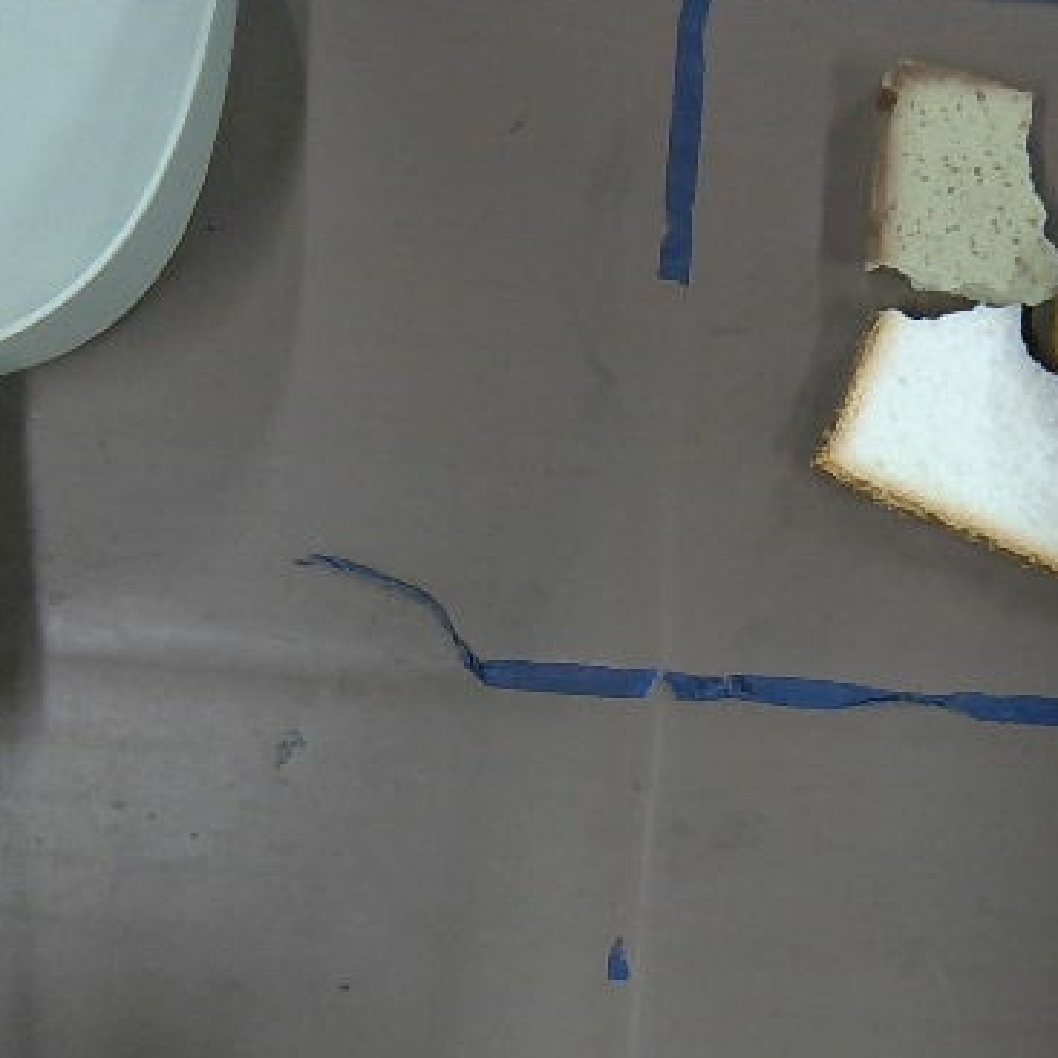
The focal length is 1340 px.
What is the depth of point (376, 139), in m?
0.441
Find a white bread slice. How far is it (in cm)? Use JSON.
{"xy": [952, 428], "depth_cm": 43.8}
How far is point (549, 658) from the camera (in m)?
0.451
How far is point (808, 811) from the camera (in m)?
0.456
